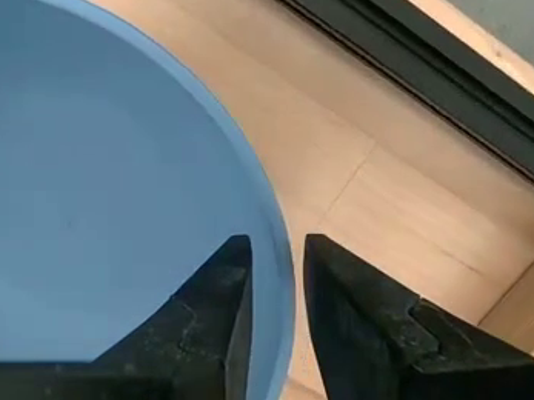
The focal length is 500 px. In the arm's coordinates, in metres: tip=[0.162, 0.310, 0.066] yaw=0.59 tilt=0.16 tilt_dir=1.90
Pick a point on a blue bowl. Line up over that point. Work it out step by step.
Blue bowl: at (0, 170)
Where the gripper would land: (278, 255)
Gap right in the image: about -0.084 m
Gap up in the image: about 0.012 m
Image right, in the arm's axes = (cos(yaw), sin(yaw)) = (cos(0.59), sin(0.59)) = (0.831, 0.556)
Image up, in the arm's axes = (-sin(yaw), cos(yaw)) = (-0.556, 0.831)
Move = gap right * image right + gap up * image up = -0.084 * (0.831, 0.556) + 0.012 * (-0.556, 0.831) = (-0.076, -0.037) m
Target = tip + move = (0.162, 0.310) + (-0.076, -0.037) = (0.086, 0.273) m
Length of the move = sqrt((-0.076)^2 + (-0.037)^2) = 0.085 m
Lined up before the move (within 0.02 m)? 0.085 >= 0.02, so no
